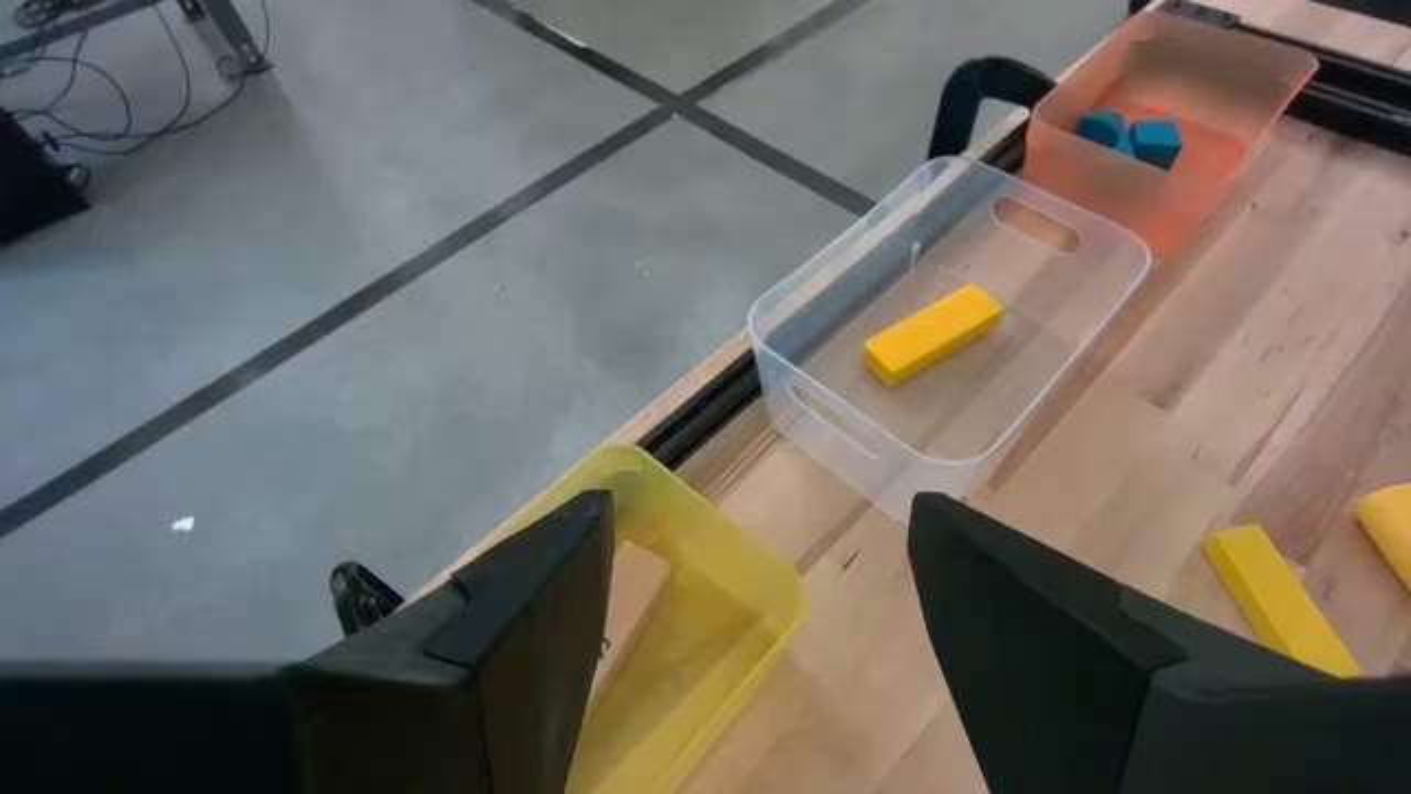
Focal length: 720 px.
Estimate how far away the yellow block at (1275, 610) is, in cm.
32.5
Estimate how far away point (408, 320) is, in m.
1.712
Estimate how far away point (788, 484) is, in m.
0.403
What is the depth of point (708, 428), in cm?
42.2
